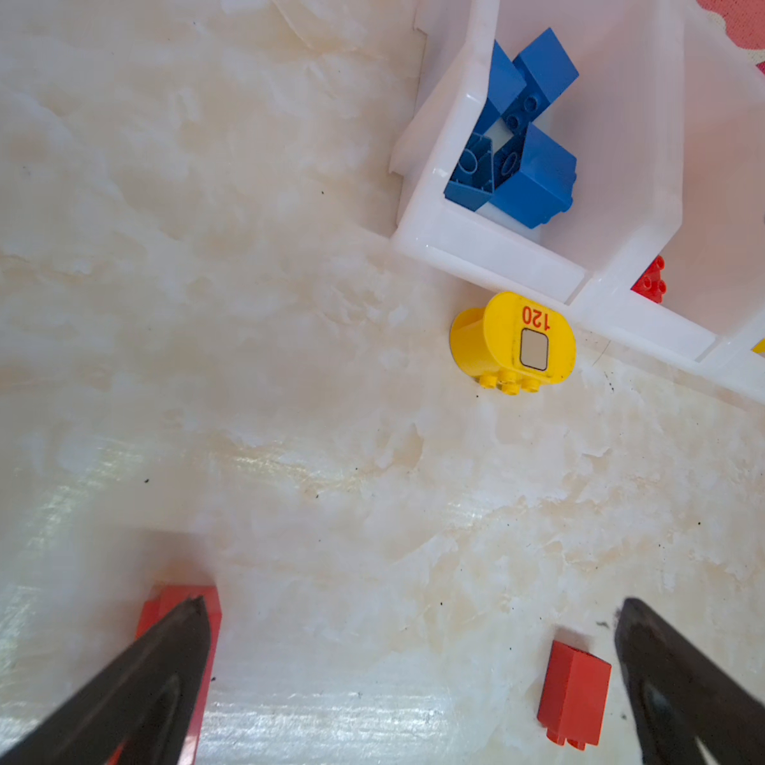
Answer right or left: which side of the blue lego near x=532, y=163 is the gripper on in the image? left
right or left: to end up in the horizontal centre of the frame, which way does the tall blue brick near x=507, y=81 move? left
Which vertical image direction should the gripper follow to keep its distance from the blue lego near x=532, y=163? down
